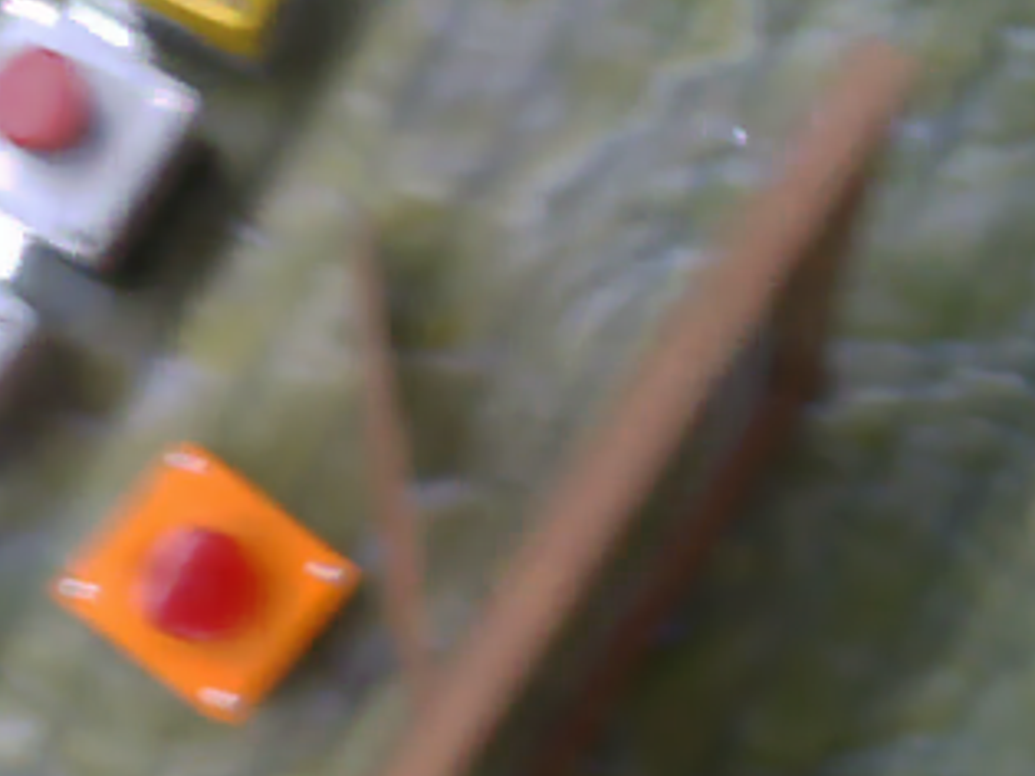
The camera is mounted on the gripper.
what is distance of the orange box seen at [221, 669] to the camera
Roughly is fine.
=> 50 cm
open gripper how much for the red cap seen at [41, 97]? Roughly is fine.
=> 4 cm
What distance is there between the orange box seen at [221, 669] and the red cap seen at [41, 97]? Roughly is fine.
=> 21 cm
